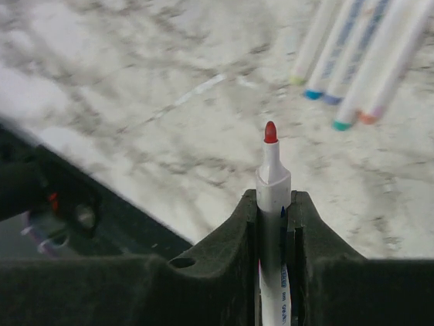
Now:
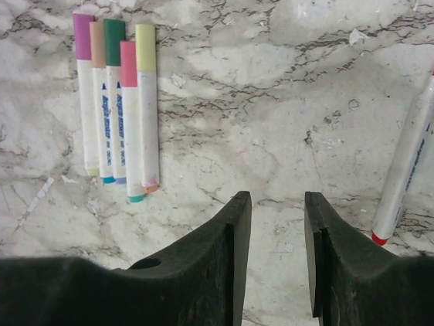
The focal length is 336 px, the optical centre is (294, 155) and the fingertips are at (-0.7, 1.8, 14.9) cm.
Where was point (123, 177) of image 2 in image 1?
[340, 97]
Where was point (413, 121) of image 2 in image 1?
out of view
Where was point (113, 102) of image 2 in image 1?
[374, 3]
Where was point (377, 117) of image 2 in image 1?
out of view
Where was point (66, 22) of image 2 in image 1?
out of view
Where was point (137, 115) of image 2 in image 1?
[403, 28]
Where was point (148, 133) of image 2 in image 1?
[406, 53]
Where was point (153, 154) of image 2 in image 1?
[393, 81]
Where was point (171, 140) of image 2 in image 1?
[423, 70]
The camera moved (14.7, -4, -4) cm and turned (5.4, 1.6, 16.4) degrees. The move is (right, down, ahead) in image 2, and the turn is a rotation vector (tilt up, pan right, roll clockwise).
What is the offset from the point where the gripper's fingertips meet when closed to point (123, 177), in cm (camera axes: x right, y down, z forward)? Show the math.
Same point in image 1: (340, 97)
Lens distortion: small
Corrected for the turn = (340, 97) rotated by (-5.4, -1.6, -16.4) degrees = (317, 120)
Shift in x = 317 − 123 = 194 px
Pixels from centre = 317 − 294 = 23 px
Depth = (focal length × move right − pixels from centre × move ahead) / shift = (336 × 14.7 − 23 × (-4)) / 194 = (4939.2 − (-92)) / 194 = 5031.2 / 194 = 25.9 cm
Right of the camera = (x − centre x) × depth / focal length = (123 − 294) × 25.9 / 336 = -13.2 cm
Down from the camera = (y − centre y) × depth / focal length = (177 − 155) × 25.9 / 336 = 1.7 cm
Offset = (right, down, depth) − fingertips = (-13.2, 1.7, 25.9) − (-0.7, 1.8, 14.9) = (-12.5, -0.1, 11.0) cm
Is that point where the fingertips would close? no
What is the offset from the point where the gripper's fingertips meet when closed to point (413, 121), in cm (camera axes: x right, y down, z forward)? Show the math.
Same point in image 1: out of view, so can't triangulate
Depth ≈ 18.1 cm
Right of the camera = (x − centre x) × depth / focal length = (413 − 294) × 18.1 / 336 = 6.4 cm
Down from the camera = (y − centre y) × depth / focal length = (121 − 155) × 18.1 / 336 = -1.8 cm
Offset = (right, down, depth) − fingertips = (6.4, -1.8, 18.1) − (-0.7, 1.8, 14.9) = (7.1, -3.6, 3.2) cm
Is that point where the fingertips would close? no
